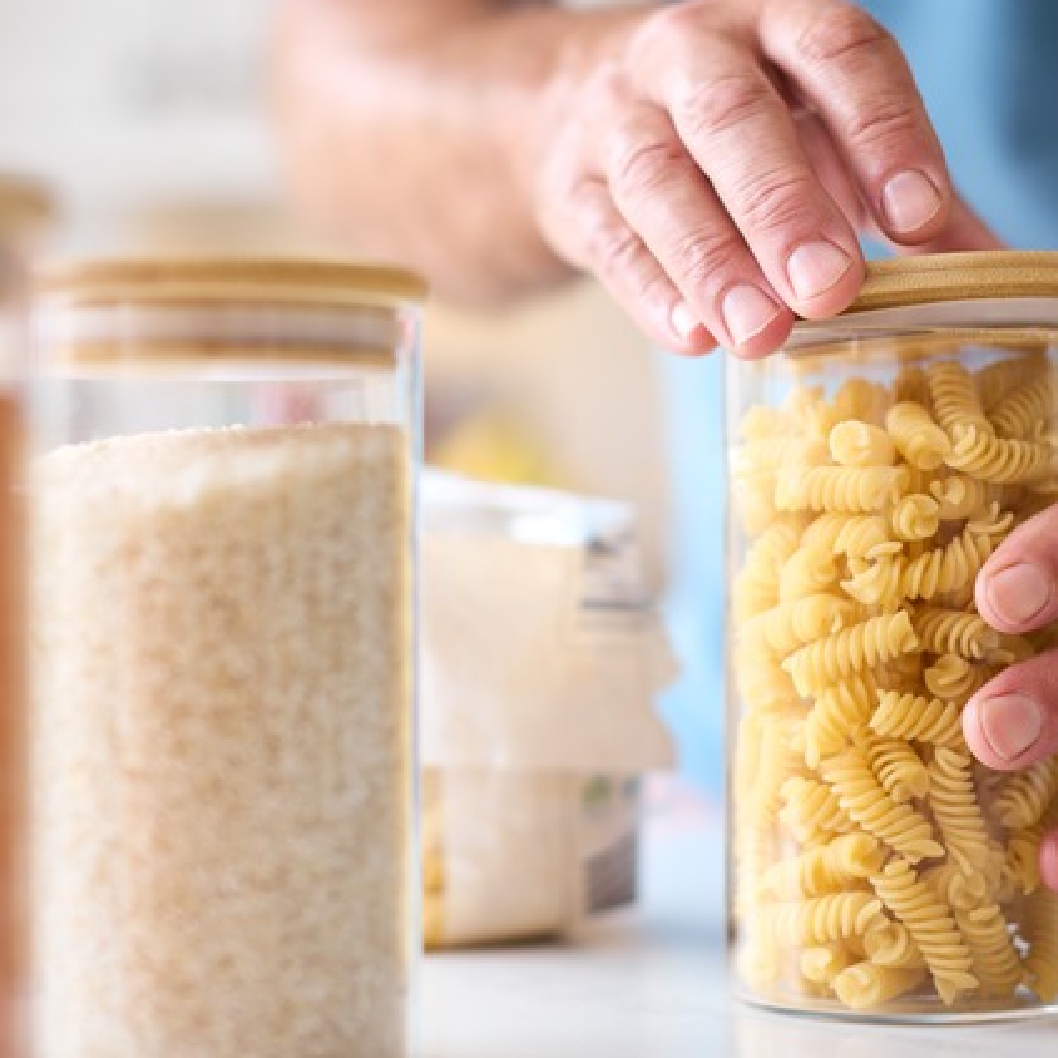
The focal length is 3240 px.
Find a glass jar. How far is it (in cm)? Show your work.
Position in the image: (898, 643)
Edges: (883, 1019), (921, 259)
Size in the image = √((921 − 883)² + (1019 − 259)²) = 761 px
Real size ≈ 21.3 cm
Distance = focal length × real size / size in the image = 3240 × 21.3 / 761 = 90.7 cm
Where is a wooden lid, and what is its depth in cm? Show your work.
Position in the image: (229, 284)
Edges: (38, 279), (424, 289)
Size in the image = √((424 − 38)² + (289 − 279)²) = 386 px
Real size ≈ 9.8 cm
Distance = focal length × real size / size in the image = 3240 × 9.8 / 386 = 82.3 cm
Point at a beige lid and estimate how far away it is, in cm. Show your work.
Position in the image: (226, 312)
Edges: (41, 312), (417, 307)
Size in the image = √((417 − 41)² + (312 − 307)²) = 376 px
Real size ≈ 9.6 cm
Distance = focal length × real size / size in the image = 3240 × 9.6 / 376 = 82.7 cm
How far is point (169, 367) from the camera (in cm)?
83.5
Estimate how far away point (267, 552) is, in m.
0.80
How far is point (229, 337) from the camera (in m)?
0.83
